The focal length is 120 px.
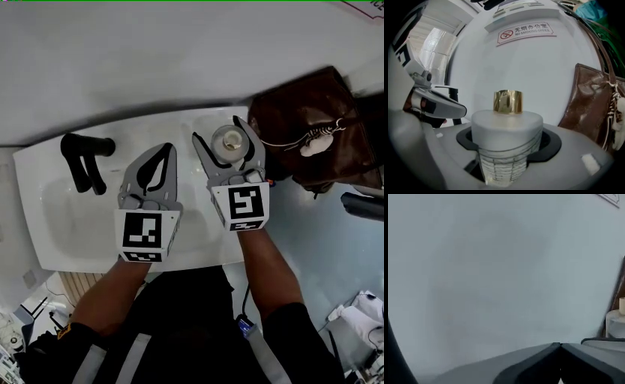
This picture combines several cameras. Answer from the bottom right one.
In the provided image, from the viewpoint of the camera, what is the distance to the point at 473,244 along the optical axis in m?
0.171

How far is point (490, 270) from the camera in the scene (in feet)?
0.592

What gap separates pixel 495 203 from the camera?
16.2 centimetres

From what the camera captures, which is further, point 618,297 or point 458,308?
point 618,297

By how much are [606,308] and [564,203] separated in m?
0.265

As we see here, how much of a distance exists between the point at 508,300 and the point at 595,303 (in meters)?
0.192

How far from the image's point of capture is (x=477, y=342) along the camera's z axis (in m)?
0.197

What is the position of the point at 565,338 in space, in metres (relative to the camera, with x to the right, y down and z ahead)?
(0.118, 0.106, 0.222)

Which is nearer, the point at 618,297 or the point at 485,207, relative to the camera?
the point at 485,207

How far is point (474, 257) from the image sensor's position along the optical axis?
0.572ft

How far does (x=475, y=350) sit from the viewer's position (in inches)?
7.81

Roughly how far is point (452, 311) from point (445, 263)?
66 millimetres

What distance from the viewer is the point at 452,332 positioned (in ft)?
0.617

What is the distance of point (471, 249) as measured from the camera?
17.2cm

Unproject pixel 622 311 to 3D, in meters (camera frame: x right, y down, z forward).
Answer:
(0.136, 0.030, 0.099)

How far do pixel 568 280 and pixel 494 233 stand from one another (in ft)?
0.485

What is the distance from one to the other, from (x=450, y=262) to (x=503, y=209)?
4.14 inches

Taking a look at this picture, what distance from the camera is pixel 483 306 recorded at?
0.188 meters

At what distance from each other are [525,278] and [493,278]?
0.157ft

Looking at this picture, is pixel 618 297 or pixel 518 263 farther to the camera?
pixel 618 297

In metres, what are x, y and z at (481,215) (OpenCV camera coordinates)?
(-0.041, -0.101, 0.164)
